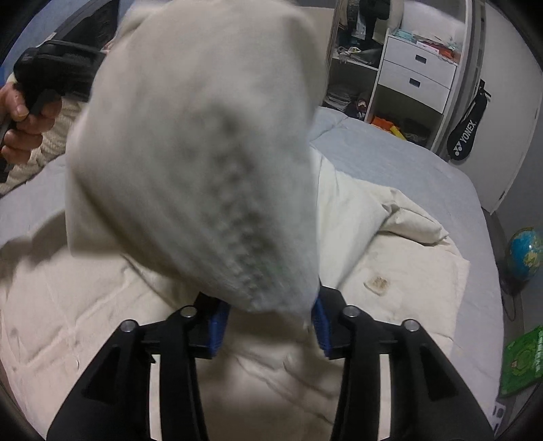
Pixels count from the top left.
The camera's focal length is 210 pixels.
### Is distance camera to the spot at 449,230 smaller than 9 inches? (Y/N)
N

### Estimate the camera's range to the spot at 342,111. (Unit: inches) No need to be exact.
Around 58 inches

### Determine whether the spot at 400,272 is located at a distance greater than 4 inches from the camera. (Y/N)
Y

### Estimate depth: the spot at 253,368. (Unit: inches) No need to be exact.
Around 5 inches

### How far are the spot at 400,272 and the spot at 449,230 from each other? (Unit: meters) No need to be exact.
Around 0.28 meters

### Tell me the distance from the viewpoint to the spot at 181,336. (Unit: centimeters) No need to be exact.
Around 6 centimeters

